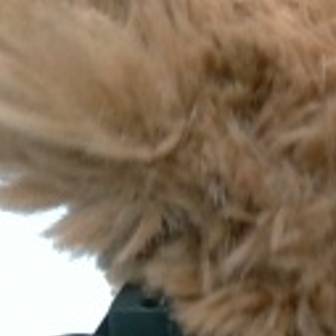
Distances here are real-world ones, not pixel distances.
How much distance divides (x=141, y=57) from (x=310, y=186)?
28 millimetres

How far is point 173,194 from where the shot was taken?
0.257ft

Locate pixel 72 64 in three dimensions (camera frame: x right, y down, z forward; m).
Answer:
(-0.012, -0.013, 0.081)

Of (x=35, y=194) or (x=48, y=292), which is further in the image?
(x=48, y=292)

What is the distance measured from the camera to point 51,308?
0.24m

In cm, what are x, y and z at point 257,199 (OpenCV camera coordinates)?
(1.2, 0.4, 7.3)

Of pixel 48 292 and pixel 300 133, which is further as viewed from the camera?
pixel 48 292

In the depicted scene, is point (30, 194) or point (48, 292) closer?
point (30, 194)

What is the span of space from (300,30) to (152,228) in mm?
33

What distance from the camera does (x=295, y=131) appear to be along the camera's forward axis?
0.07m

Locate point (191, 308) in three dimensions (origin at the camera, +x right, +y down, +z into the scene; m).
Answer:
(0.003, 0.018, 0.076)

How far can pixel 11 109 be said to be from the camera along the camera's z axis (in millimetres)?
83

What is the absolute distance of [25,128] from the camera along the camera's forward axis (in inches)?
3.27

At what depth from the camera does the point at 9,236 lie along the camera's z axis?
0.27m

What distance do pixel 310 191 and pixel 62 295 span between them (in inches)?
7.35

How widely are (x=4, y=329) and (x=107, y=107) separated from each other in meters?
0.18

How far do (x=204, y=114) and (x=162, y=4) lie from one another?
1.6 cm

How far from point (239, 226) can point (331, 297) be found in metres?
0.01

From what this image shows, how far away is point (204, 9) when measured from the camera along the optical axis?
0.253 ft

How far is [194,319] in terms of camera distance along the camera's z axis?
7.6 centimetres

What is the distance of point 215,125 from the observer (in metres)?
0.07
